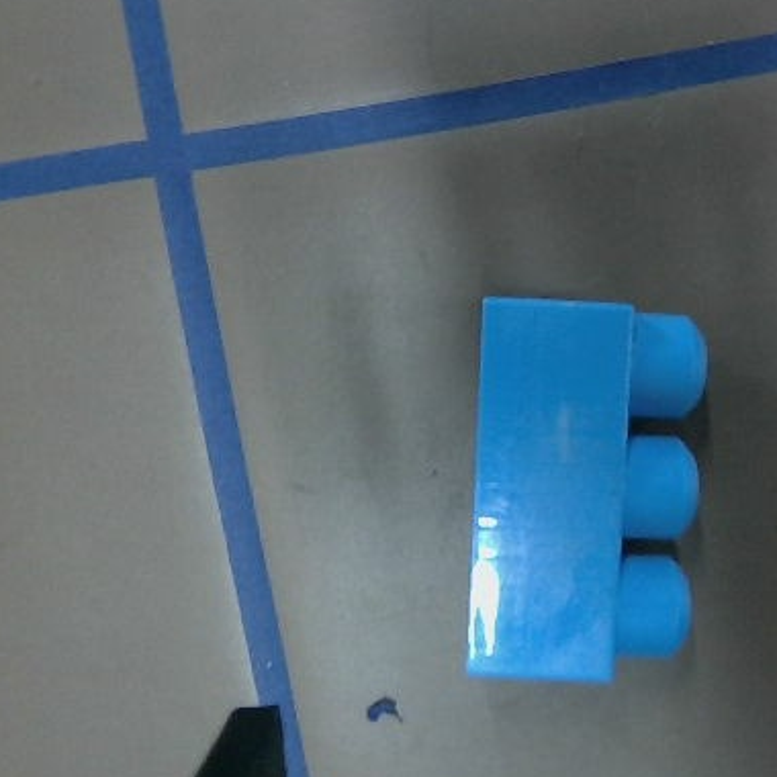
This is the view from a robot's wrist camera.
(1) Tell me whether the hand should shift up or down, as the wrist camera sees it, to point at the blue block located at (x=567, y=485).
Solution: up
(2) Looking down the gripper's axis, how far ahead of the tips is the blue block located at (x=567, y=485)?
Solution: around 7.0 cm
